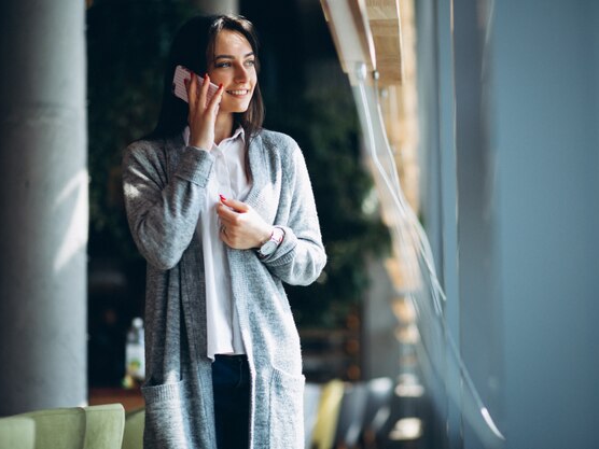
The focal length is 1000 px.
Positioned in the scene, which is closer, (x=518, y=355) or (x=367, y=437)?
(x=518, y=355)

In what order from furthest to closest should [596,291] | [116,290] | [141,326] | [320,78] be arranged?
[320,78], [116,290], [141,326], [596,291]

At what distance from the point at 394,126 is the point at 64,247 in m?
2.52

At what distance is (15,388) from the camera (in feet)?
13.4

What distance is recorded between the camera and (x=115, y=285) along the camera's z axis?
9378 millimetres

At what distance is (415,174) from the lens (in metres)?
8.87

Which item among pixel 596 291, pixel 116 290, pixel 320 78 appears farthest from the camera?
pixel 320 78

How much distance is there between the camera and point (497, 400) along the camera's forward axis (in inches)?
111

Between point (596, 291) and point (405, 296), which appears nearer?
point (596, 291)

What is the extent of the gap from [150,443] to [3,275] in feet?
8.03

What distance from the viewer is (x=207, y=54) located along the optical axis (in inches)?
77.6

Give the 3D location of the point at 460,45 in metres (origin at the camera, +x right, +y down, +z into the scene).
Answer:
(0.49, -0.55, 3.05)

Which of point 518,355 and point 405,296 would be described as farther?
point 405,296

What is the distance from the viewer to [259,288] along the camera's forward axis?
1893 millimetres

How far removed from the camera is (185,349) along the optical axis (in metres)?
1.86

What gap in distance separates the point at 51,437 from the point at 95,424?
5.9 inches

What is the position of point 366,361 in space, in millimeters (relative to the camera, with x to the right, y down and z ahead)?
(954, 1938, 14155)

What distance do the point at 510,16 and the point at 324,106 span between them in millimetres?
8206

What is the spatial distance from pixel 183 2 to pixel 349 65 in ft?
14.3

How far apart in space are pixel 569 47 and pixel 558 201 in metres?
0.25

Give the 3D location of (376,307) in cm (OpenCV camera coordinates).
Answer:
(110, 118, 1423)

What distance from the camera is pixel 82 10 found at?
433 cm

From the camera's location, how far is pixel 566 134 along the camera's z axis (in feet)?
5.24
